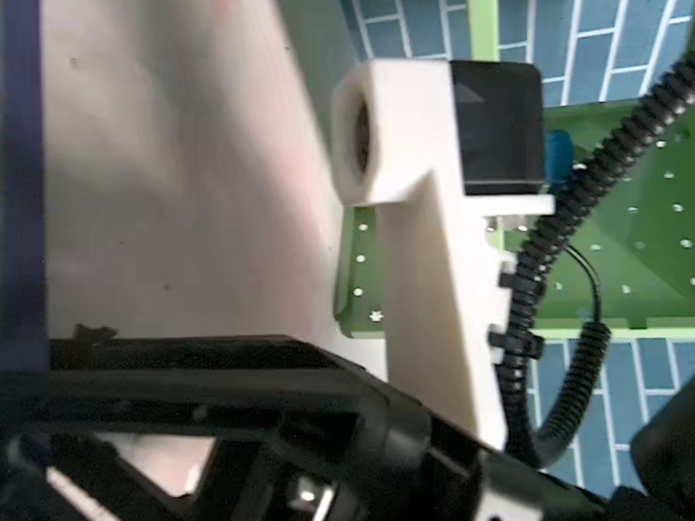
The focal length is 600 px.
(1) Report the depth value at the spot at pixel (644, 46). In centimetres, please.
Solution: Roughly 64.4 centimetres
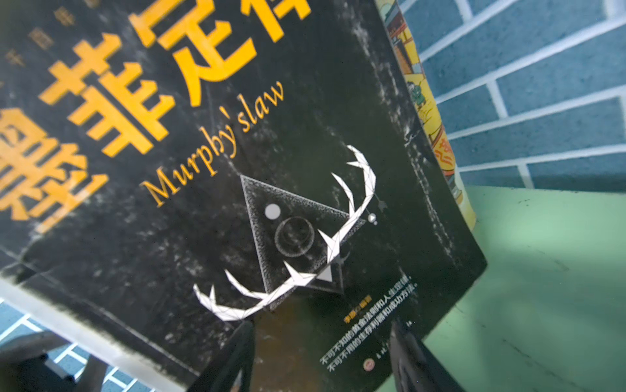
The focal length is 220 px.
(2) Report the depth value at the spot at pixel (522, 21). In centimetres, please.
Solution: Roughly 16.1 centimetres
